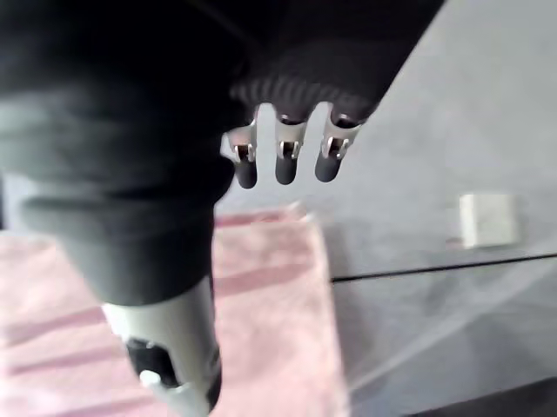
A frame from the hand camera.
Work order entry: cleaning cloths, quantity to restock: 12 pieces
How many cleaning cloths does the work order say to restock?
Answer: The work order says to restock 12 pieces.
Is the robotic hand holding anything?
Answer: No, nothing visible
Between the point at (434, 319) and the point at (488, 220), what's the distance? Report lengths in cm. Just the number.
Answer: 19.9
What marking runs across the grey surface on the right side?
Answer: A thin dark line runs across it.
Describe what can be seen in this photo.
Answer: A black and silver robotic hand reaches over a grey surface, with its fingers pointing down. A pink cloth lies beneath it, and a small pale block-like object sits off to the right. The view is rather blurry, and a thin dark line crosses the grey surface.
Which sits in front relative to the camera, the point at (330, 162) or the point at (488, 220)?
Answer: point at (330, 162)
